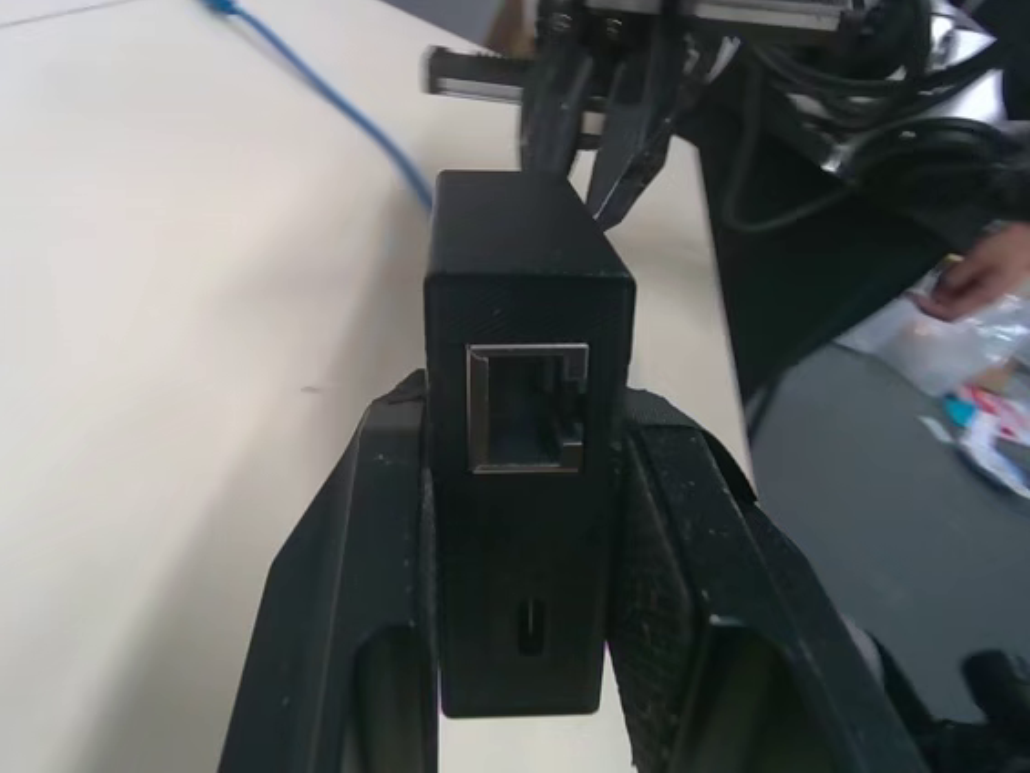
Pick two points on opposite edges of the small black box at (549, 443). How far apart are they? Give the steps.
Real span ≈ 1.9 cm
Edge pixels: (429, 443), (618, 443)
Span in the image = 618 - 429 = 189 px
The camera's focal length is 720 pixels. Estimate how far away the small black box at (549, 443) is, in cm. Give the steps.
Depth = focal length · real span / span in the image = 720 · 1.9 / 189 = 7.2 cm
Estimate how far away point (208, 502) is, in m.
0.181
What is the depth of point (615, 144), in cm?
18.8
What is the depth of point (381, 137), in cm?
38.7
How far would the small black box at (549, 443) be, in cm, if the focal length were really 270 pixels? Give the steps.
Depth = focal length · real span / span in the image = 270 · 1.9 / 189 = 2.7 cm
